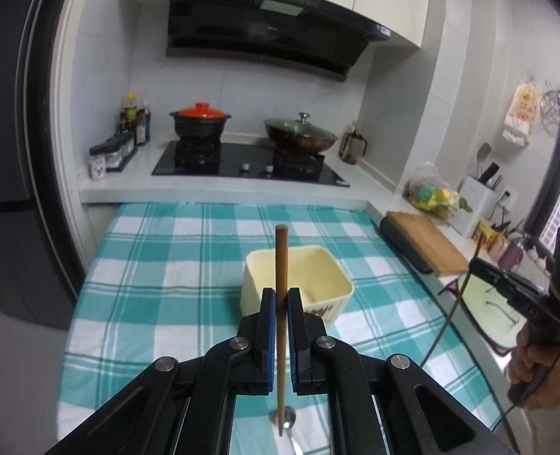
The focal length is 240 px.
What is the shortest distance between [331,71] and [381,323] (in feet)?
3.635

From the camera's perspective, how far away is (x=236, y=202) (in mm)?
740

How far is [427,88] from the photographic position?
2.453ft

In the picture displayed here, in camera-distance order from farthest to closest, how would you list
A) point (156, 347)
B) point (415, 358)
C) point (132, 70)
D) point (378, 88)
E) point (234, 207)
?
1. point (378, 88)
2. point (132, 70)
3. point (234, 207)
4. point (415, 358)
5. point (156, 347)

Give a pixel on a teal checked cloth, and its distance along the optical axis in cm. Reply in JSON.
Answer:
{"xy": [164, 272], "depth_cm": 46.7}

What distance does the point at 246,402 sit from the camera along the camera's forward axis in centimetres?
28.9

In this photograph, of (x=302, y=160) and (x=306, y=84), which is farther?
(x=306, y=84)

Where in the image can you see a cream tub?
(300,284)

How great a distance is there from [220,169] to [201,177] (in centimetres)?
9.5

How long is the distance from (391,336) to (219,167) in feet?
2.496

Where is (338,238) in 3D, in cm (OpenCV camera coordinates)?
(17.6, 3.2, 71.1)

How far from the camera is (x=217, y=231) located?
62.3 cm

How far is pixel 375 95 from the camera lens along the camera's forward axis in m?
1.080

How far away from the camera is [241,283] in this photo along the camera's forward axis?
19.46 inches

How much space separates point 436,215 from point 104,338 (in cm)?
120.0

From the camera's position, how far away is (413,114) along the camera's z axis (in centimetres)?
85.3

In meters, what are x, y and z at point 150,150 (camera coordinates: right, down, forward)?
(-0.559, -0.339, 0.895)

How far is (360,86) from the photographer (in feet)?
3.747
